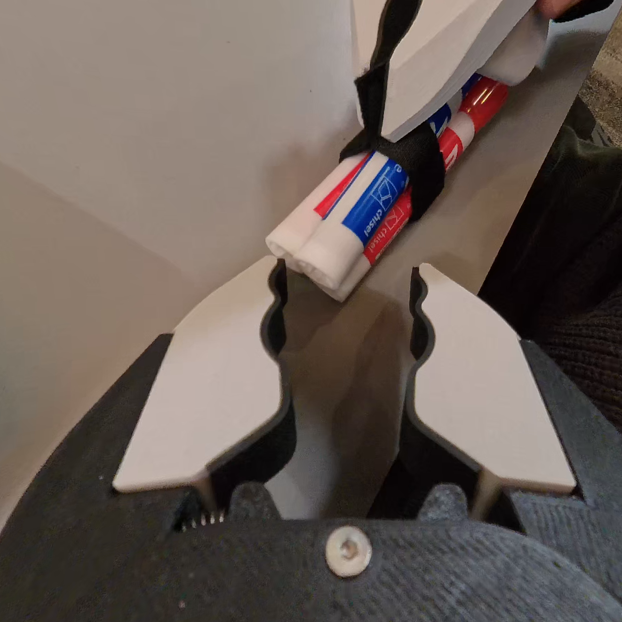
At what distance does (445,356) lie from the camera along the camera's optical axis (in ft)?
0.28

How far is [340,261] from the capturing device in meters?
0.12

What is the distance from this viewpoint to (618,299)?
156 mm

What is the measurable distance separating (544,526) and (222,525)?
0.05m

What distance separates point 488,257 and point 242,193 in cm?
11.1

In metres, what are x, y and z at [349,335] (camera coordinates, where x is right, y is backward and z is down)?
(0.016, -0.152, 0.009)

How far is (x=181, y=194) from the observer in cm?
15.8

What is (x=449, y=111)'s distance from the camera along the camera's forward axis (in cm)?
13.2

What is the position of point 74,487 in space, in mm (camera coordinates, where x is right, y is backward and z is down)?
(-37, -67, 28)

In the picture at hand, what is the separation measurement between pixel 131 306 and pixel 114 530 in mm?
101

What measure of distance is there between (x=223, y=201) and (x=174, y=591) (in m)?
0.14

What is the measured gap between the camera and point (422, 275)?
0.11m

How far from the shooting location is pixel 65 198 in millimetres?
155

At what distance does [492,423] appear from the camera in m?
0.07

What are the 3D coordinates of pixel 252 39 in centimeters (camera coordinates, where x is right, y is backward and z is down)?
(-2.6, -17.3, -12.6)

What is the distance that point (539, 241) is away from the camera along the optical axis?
0.22 metres
